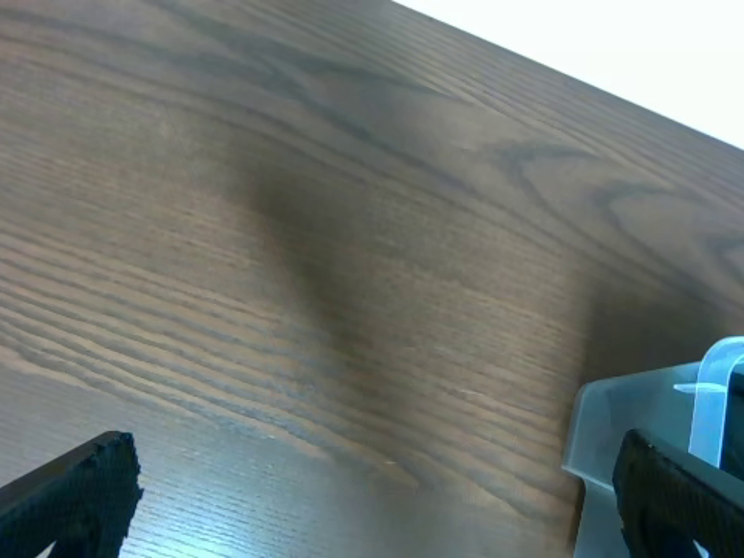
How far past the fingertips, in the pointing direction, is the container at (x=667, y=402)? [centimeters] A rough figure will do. 14 centimeters along the approach axis.
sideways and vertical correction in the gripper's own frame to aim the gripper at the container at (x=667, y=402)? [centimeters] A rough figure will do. It's 16 centimeters right and 10 centimeters down.
